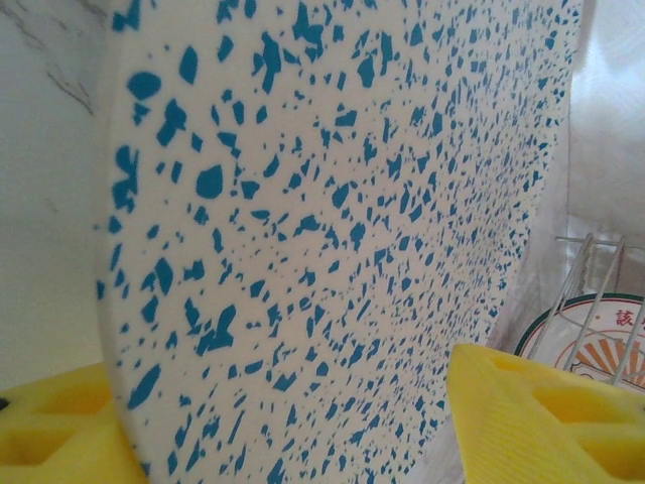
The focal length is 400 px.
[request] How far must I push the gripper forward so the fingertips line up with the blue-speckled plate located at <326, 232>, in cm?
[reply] The blue-speckled plate located at <326, 232> lies ahead of the gripper tips, along the gripper axis, by 1.7 centimetres.
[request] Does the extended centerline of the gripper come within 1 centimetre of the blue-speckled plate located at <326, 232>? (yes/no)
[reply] no
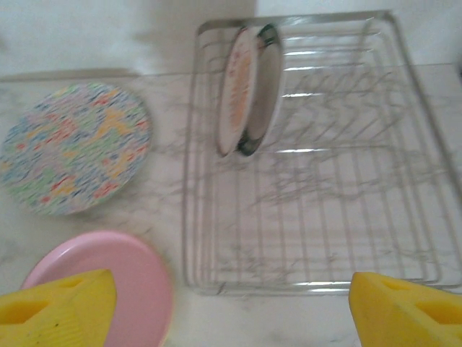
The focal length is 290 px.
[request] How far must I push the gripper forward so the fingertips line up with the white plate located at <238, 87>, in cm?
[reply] The white plate located at <238, 87> lies ahead of the gripper tips, along the gripper axis, by 36.8 centimetres.
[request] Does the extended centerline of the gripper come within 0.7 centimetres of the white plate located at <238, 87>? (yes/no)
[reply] no
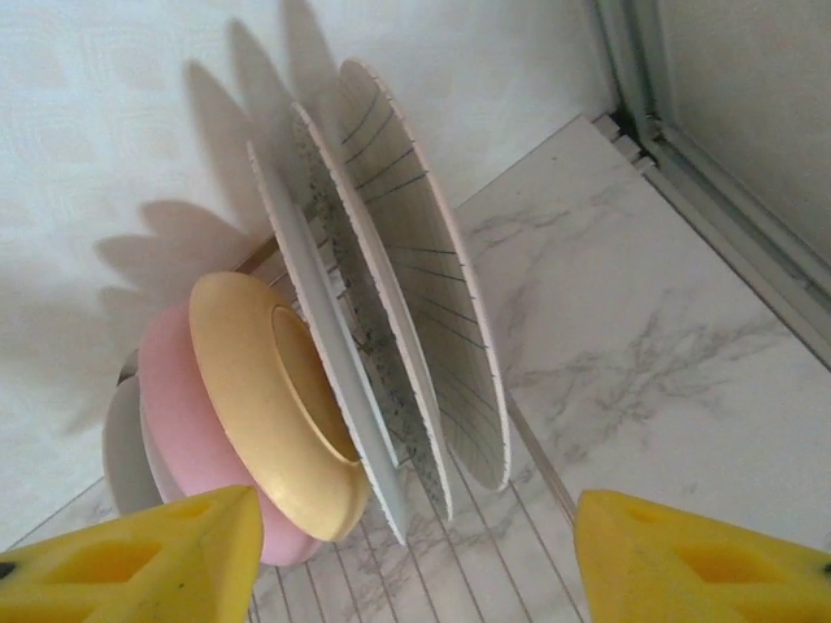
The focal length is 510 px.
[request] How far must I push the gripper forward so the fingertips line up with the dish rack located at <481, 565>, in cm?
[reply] The dish rack located at <481, 565> lies ahead of the gripper tips, along the gripper axis, by 18.5 centimetres.
